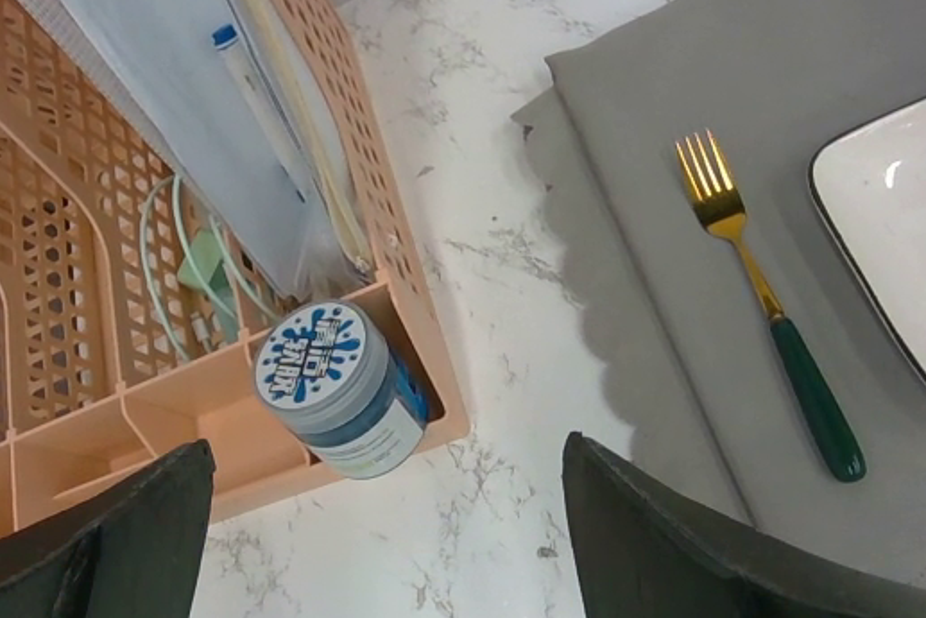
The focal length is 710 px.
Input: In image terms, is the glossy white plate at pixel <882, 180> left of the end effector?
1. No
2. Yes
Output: 1.
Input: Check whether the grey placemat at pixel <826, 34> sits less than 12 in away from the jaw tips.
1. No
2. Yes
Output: 1.
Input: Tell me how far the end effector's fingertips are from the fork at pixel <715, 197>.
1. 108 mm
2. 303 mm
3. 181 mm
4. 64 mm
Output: 2.
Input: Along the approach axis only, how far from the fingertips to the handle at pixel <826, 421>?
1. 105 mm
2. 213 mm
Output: 1.
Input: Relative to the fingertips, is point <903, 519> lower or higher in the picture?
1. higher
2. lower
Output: 2.
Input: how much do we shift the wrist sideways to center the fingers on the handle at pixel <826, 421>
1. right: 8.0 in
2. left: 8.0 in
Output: 1.
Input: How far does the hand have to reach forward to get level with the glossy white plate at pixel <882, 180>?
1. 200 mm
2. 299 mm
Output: 1.
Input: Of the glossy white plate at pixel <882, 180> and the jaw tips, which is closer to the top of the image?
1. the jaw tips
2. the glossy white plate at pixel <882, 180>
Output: 2.
